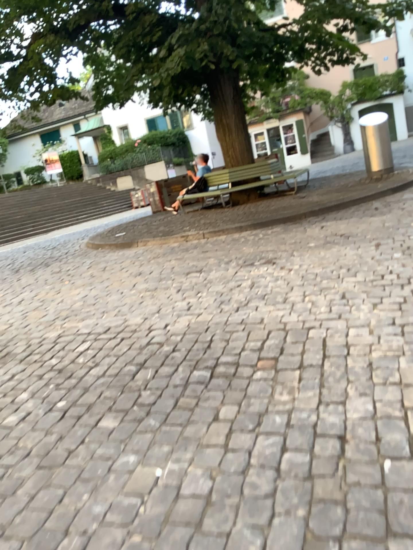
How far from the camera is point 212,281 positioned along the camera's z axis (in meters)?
4.43

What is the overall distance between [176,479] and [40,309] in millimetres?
3352

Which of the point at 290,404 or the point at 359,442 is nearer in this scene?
the point at 359,442

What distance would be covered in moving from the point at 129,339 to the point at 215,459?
1.64 m

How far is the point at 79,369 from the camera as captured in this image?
9.94 ft

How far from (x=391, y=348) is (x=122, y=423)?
1.51m

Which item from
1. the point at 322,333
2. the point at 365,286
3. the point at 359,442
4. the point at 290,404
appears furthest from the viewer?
the point at 365,286

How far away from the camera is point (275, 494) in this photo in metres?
1.66

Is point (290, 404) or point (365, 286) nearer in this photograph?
point (290, 404)

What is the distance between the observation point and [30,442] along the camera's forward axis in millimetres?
2287

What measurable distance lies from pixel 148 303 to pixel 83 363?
1156 millimetres

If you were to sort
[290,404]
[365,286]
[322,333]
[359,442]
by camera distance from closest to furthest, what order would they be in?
[359,442]
[290,404]
[322,333]
[365,286]

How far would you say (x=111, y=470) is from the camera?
76.5 inches

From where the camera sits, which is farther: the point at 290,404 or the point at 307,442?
the point at 290,404

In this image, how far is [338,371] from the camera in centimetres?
240

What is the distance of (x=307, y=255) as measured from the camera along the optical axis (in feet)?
15.3

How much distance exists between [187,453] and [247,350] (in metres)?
1.00

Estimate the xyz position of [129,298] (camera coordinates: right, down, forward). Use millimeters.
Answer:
(-753, 293, 4441)

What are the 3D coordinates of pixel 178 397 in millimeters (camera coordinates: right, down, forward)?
(-146, 699, 2447)

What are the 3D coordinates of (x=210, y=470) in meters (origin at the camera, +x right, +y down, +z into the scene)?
(0.02, 0.82, 1.84)

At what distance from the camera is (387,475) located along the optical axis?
5.40 feet

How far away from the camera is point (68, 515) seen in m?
1.73

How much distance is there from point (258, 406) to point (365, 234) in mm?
3279
